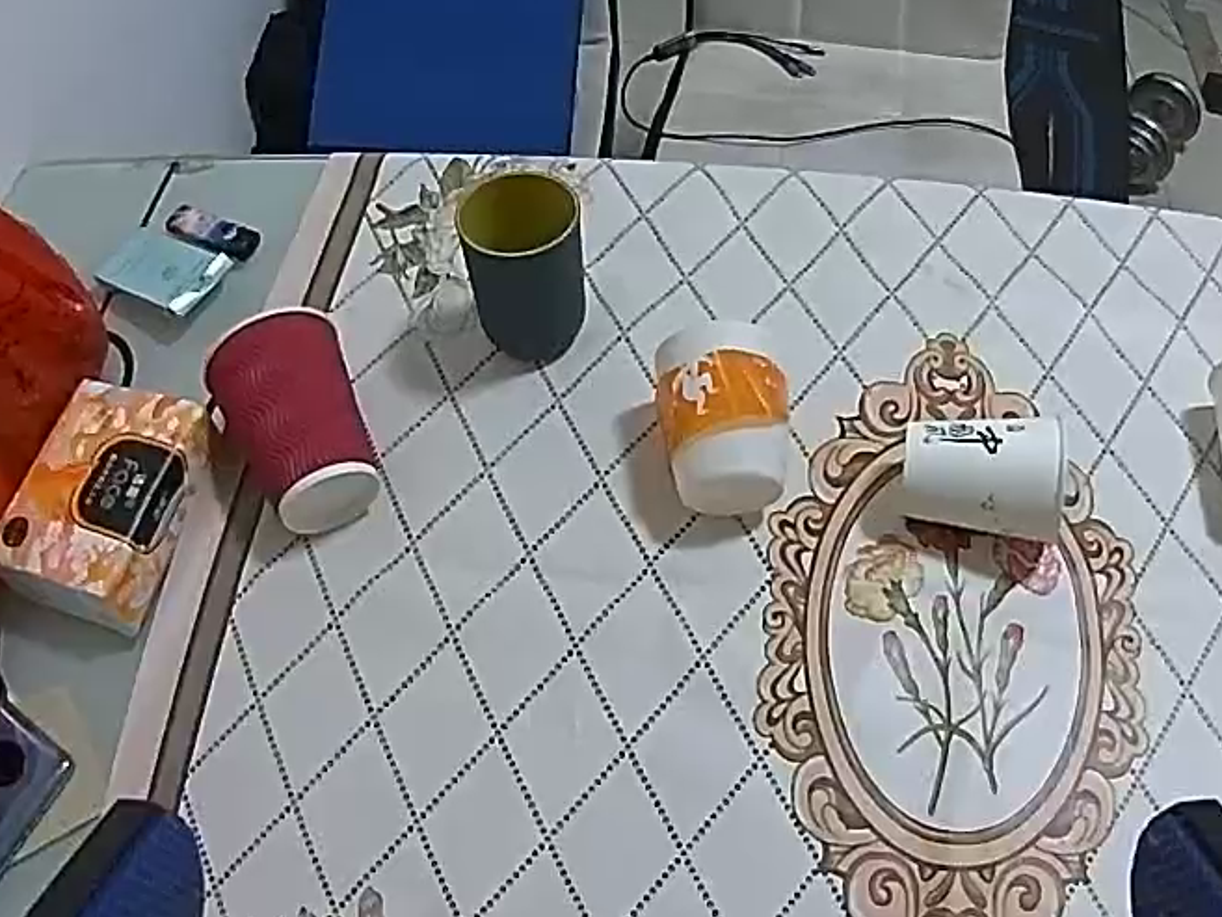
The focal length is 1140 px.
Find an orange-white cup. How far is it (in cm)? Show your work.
Location: (720, 413)
Opposite edges: (657, 428), (789, 422)
Apparent size = √((789 - 657)² + (428 - 422)²) = 132 px
Physical size ≈ 7.2 cm
Depth = focal length × physical size / apparent size = 1140 × 7.2 / 132 = 62.2 cm
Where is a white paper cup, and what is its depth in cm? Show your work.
Location: (988, 473)
Opposite edges: (901, 464), (1068, 483)
Apparent size = √((1068 - 901)² + (483 - 464)²) = 168 px
Physical size ≈ 9.1 cm
Depth = focal length × physical size / apparent size = 1140 × 9.1 / 168 = 61.8 cm
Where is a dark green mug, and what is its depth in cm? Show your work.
Location: (525, 265)
Opposite edges: (513, 172), (529, 363)
Apparent size = √((529 - 513)² + (363 - 172)²) = 192 px
Physical size ≈ 11.8 cm
Depth = focal length × physical size / apparent size = 1140 × 11.8 / 192 = 70.1 cm
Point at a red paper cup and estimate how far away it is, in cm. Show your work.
Location: (294, 421)
Opposite edges: (257, 317), (328, 531)
Apparent size = √((328 - 257)² + (531 - 317)²) = 225 px
Physical size ≈ 12.9 cm
Depth = focal length × physical size / apparent size = 1140 × 12.9 / 225 = 65.4 cm
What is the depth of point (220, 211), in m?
0.80
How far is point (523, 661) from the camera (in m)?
0.60
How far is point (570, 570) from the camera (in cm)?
62.9
